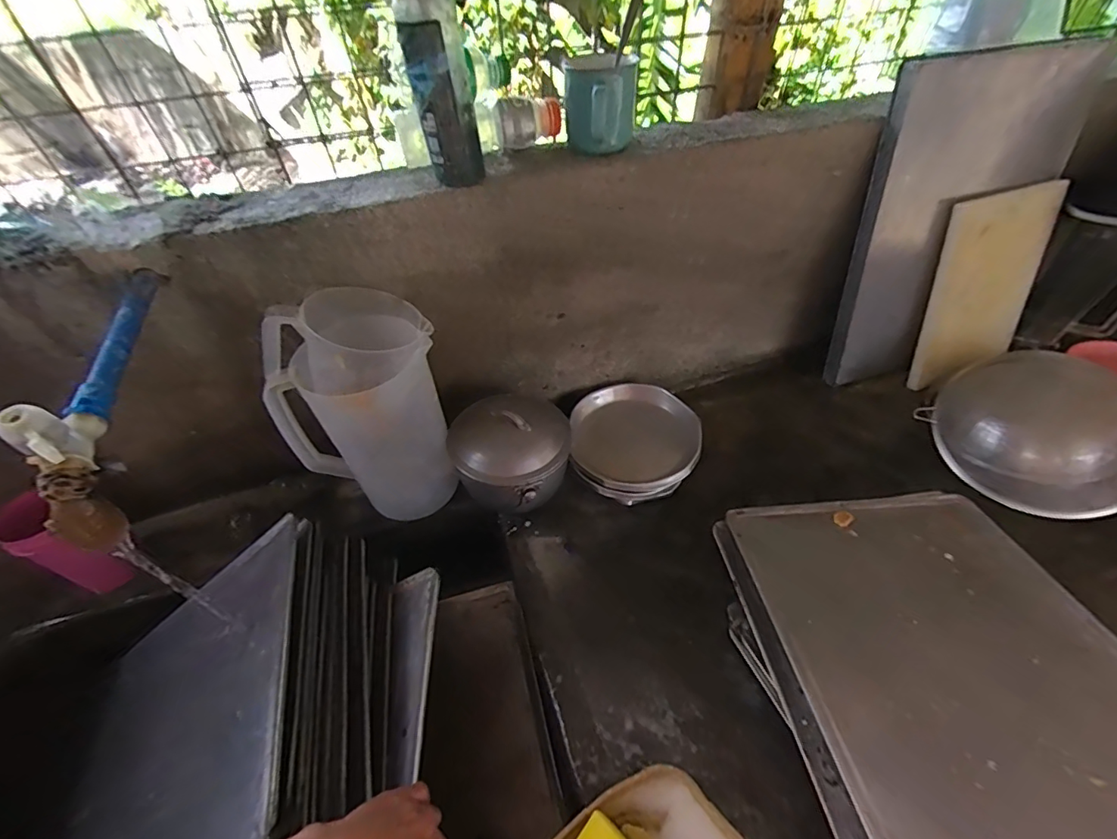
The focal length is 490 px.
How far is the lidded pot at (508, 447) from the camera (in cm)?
69.3
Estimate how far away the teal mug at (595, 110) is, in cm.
57.2
